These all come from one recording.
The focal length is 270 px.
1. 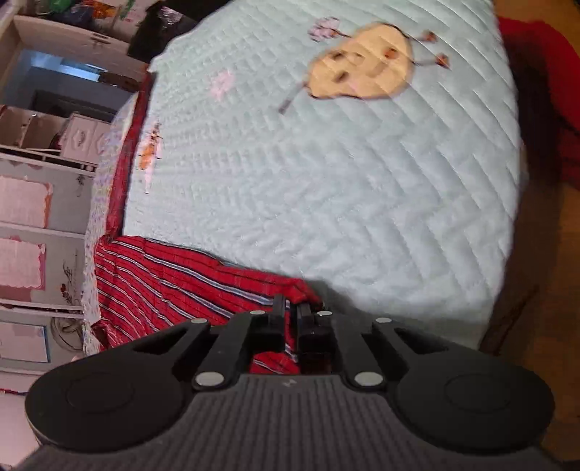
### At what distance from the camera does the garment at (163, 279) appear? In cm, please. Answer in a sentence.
From the viewpoint of this photo, the garment at (163, 279) is 29.0 centimeters away.

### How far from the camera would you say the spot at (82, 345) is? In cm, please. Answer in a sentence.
The camera sees the spot at (82, 345) at a depth of 180.9 centimeters.

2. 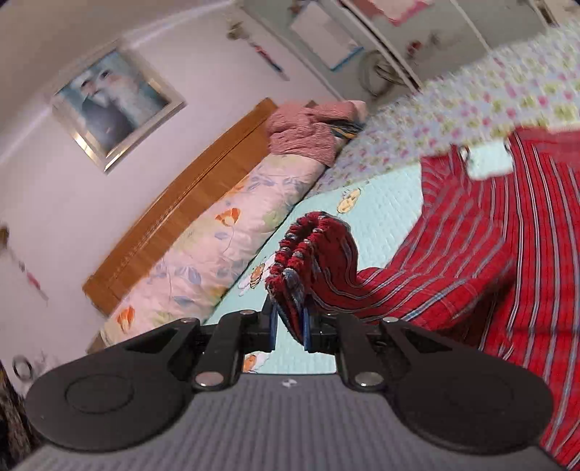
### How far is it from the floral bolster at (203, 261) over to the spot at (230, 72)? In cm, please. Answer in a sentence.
Going straight from the floral bolster at (203, 261) to the spot at (230, 72) covers 158.4 centimeters.

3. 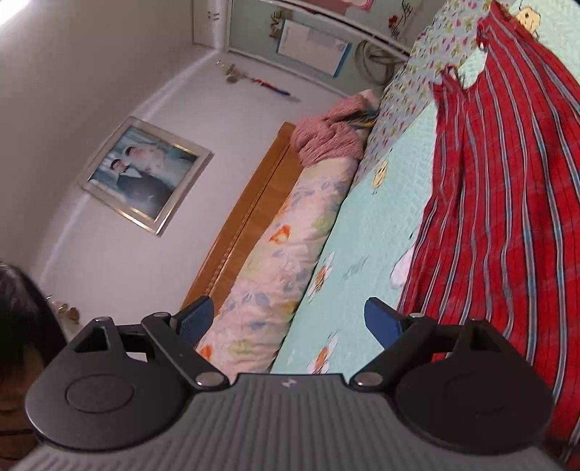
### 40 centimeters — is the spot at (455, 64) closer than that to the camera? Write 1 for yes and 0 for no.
0

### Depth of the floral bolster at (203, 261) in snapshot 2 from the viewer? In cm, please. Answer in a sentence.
From the look of it, the floral bolster at (203, 261) in snapshot 2 is 90.1 centimeters from the camera.

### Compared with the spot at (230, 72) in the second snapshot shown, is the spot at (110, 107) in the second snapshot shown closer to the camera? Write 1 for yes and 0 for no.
1

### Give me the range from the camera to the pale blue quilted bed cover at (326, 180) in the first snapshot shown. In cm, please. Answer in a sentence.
From the look of it, the pale blue quilted bed cover at (326, 180) in the first snapshot shown is 16.5 centimeters from the camera.

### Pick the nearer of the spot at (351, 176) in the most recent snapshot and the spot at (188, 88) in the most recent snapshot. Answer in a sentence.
Of the spot at (351, 176) in the most recent snapshot and the spot at (188, 88) in the most recent snapshot, the lower depth value goes to the spot at (351, 176) in the most recent snapshot.

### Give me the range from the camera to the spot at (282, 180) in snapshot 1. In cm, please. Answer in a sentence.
The distance from the camera to the spot at (282, 180) in snapshot 1 comes out to 19.2 centimeters.

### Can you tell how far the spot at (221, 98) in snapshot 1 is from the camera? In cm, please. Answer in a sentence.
The camera is separated from the spot at (221, 98) in snapshot 1 by 27.3 centimeters.

